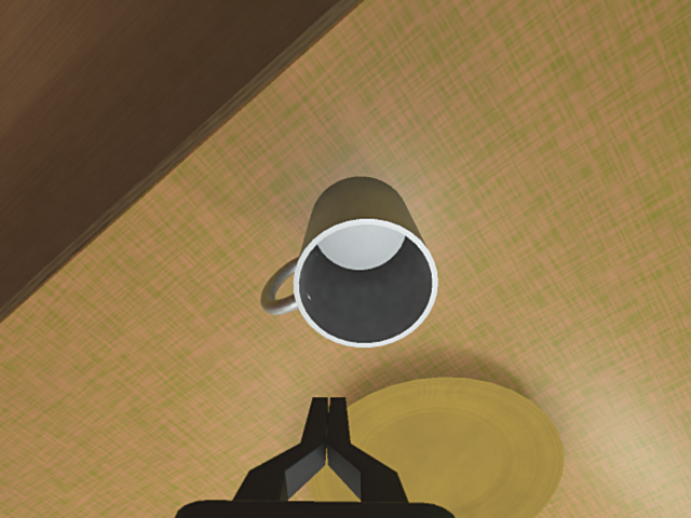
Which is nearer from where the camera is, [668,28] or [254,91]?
[668,28]

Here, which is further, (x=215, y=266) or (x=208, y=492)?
(x=208, y=492)

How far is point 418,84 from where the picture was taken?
0.916 ft

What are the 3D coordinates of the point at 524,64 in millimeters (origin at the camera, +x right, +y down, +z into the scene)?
(124, -136, 274)

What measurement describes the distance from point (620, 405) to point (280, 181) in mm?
398

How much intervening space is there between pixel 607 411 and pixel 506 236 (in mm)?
231

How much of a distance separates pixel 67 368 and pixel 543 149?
18.35 inches

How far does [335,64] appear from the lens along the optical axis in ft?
0.900

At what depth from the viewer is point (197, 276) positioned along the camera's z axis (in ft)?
1.117

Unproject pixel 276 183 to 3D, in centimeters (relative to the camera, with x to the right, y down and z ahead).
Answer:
(-5.4, -5.9, 30.8)

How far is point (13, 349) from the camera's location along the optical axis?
1.219ft

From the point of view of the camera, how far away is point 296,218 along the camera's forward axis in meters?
0.319

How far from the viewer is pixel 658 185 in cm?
30.7

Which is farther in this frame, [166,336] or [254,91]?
[254,91]

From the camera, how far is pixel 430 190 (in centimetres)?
31.0

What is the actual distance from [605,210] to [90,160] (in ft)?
2.187

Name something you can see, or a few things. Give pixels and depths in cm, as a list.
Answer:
- mug (358,268): 33.2 cm
- plate (456,447): 41.5 cm

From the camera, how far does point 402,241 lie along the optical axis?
12.69 inches
